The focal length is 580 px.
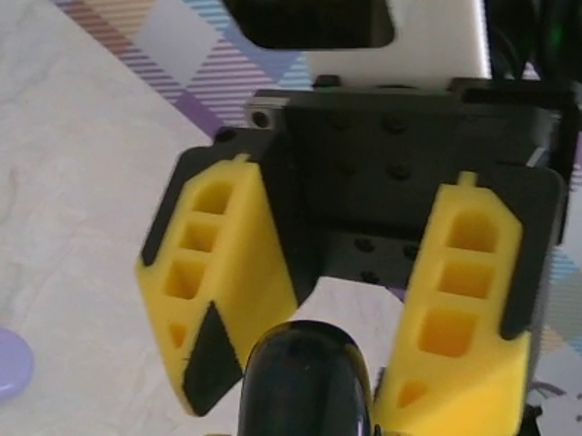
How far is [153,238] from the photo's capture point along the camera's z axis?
0.497 feet

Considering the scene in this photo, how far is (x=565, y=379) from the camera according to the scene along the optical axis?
2.664 feet

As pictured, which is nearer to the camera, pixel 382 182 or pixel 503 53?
pixel 382 182

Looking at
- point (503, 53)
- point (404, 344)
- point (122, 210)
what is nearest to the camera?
point (404, 344)

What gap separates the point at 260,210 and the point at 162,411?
0.320 meters

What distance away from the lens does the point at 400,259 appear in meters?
0.181

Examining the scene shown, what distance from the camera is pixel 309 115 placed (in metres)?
0.163

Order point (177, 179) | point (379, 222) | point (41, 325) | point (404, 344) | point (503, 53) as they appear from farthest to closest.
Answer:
point (41, 325), point (503, 53), point (379, 222), point (177, 179), point (404, 344)

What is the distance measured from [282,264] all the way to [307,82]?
571 millimetres

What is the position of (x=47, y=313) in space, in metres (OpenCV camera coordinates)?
(-0.178, 0.070, 0.420)

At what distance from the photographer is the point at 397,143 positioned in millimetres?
157

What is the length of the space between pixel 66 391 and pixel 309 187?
294 mm

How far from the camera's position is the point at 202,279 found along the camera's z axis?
14.5cm

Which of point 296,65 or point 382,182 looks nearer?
point 382,182

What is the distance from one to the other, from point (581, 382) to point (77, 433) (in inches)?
28.09

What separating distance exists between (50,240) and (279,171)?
0.355 metres

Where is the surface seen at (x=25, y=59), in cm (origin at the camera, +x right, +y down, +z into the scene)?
(-26.3, -15.7, 58.3)

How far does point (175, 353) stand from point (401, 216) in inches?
3.14

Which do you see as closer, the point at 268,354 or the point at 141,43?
the point at 268,354

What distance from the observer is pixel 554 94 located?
0.476 ft

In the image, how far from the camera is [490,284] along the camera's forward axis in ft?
0.387

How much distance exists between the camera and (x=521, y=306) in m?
0.112

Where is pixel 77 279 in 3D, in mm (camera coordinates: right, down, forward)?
(-168, 49, 455)
